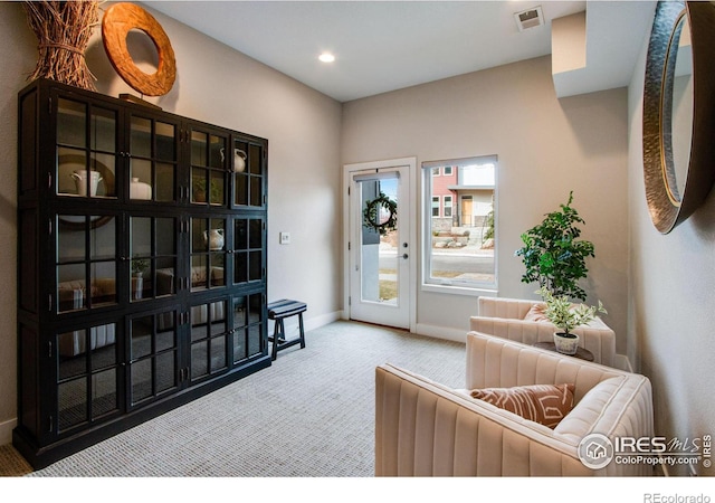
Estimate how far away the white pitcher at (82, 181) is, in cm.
211.7
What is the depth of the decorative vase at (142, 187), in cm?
237.5
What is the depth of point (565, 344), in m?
2.00
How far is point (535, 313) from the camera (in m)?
2.69
